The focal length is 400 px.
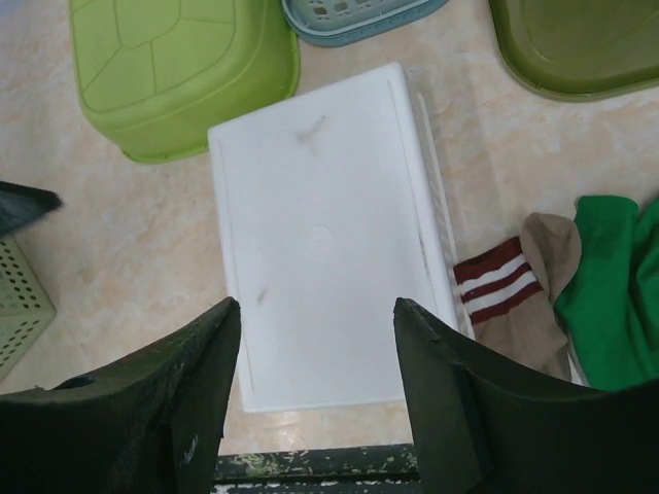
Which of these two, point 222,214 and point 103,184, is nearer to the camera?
point 222,214

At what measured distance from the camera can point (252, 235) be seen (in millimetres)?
357

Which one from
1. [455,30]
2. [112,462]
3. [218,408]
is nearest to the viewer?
[112,462]

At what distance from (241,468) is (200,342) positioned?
41.0cm

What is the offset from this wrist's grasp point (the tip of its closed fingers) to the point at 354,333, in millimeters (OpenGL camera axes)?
(24, -46, -169)

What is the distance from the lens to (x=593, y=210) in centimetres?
32.8

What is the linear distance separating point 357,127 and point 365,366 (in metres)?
0.193

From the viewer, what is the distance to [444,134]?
1.277ft

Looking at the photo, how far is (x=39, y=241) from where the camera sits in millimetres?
576

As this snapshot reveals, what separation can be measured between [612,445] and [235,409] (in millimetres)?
449

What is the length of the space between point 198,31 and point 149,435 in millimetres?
430

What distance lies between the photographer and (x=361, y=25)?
1.362 feet

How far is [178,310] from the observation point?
0.480 metres

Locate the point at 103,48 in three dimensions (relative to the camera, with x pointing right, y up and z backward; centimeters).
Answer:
(-25.3, 22.6, -44.7)

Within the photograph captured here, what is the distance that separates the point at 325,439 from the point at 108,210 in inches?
15.75

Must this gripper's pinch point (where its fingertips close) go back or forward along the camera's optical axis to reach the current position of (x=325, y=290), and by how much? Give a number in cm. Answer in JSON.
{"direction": "forward", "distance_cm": 18.0}

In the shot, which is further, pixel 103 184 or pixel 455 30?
pixel 103 184

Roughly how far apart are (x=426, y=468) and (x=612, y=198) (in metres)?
0.313

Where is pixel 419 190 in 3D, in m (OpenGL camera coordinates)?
(0.069, 0.046, -0.310)

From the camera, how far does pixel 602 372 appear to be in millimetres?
312

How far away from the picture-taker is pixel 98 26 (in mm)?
453

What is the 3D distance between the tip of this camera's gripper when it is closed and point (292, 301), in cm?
19.2

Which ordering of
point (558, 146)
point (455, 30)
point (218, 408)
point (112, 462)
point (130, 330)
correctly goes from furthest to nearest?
point (130, 330) > point (455, 30) > point (558, 146) > point (218, 408) > point (112, 462)

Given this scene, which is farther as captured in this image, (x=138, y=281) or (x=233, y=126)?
(x=138, y=281)

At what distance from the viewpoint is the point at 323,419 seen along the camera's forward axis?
40.8 cm

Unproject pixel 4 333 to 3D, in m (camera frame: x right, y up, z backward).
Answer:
(-0.416, -0.107, -0.511)

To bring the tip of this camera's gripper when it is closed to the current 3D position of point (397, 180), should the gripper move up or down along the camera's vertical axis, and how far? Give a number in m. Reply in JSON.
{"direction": "up", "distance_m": 0.075}
